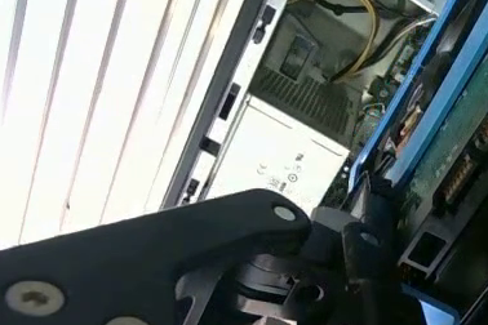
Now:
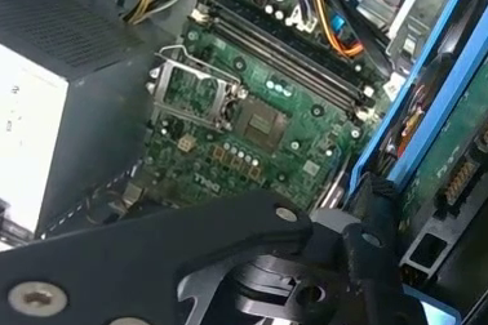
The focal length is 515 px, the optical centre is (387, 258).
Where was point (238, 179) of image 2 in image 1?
hidden
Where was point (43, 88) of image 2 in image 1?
[320, 154]
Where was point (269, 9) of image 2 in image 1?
hidden
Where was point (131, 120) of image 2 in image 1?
hidden
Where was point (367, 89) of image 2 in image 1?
out of view
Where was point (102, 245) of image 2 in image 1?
on the gripper
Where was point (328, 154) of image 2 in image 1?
out of view
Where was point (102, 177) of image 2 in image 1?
hidden
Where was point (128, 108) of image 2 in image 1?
hidden
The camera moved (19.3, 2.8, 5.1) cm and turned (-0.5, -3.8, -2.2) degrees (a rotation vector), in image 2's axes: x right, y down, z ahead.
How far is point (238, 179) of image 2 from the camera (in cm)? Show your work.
In image 1: hidden, so can't triangulate
Depth by eye: about 49.1 cm
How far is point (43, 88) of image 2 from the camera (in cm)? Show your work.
In image 1: (320, 154)
Lens distortion: too large to triangulate
Depth by eye: about 31.4 cm
